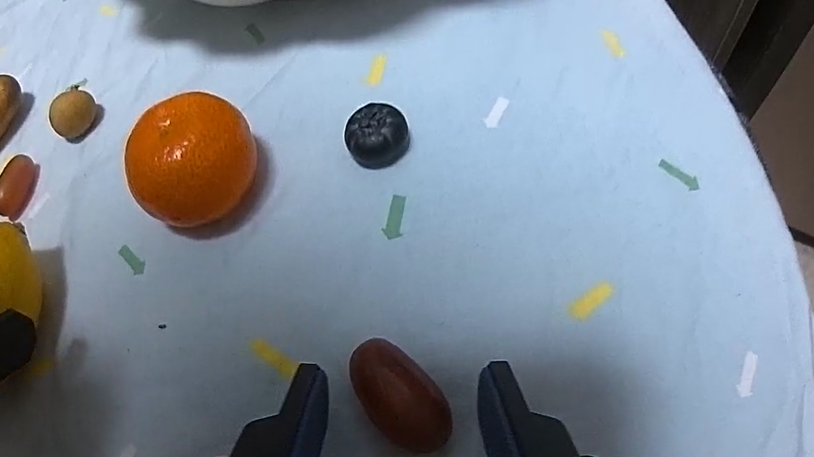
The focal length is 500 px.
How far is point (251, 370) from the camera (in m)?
0.14
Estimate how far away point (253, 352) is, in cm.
14.1
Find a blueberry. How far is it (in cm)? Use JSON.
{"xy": [378, 127], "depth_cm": 15.7}
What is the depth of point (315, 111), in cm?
17.8
